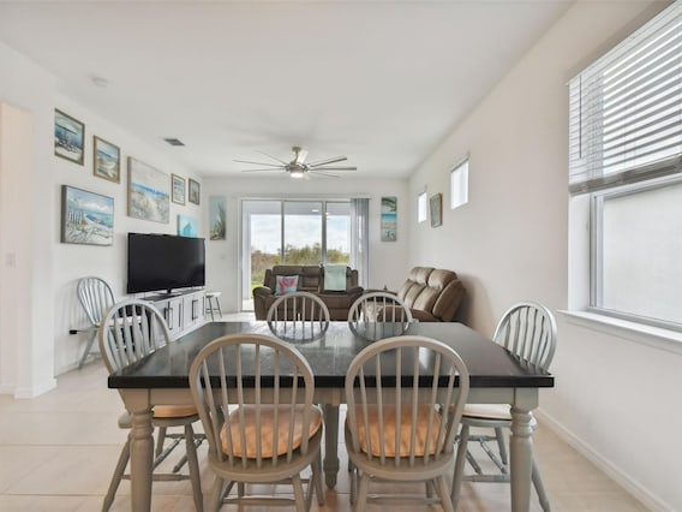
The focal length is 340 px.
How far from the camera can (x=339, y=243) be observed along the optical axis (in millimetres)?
7205

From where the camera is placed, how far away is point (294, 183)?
7.03 m

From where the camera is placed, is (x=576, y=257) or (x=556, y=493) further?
(x=576, y=257)

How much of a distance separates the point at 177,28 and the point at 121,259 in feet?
10.1

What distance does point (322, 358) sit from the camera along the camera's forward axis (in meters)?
1.48

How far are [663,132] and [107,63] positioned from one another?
375cm

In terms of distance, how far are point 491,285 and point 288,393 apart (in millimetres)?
2587

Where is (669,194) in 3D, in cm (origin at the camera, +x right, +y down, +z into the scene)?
(155, -29, 160)

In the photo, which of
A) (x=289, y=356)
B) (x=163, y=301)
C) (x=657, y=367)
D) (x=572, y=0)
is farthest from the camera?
(x=163, y=301)

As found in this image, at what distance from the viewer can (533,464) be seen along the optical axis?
1495mm

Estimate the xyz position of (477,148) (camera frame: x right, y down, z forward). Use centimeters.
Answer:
(143, -113, 360)

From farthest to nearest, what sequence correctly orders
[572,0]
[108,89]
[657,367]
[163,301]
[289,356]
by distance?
1. [163,301]
2. [108,89]
3. [572,0]
4. [657,367]
5. [289,356]

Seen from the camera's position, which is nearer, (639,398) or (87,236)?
(639,398)

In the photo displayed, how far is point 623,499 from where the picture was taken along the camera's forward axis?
1.64 m

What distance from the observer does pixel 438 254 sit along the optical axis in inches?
199

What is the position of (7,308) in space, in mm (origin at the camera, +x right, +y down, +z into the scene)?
(-2795, 438, 2945)

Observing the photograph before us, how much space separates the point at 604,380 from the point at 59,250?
178 inches

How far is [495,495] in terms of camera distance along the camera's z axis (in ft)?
5.55

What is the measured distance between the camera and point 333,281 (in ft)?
19.1

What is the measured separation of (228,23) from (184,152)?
3.45 metres

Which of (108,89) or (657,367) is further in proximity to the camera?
(108,89)

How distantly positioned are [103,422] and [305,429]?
6.79 ft

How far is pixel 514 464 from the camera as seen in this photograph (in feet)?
4.32
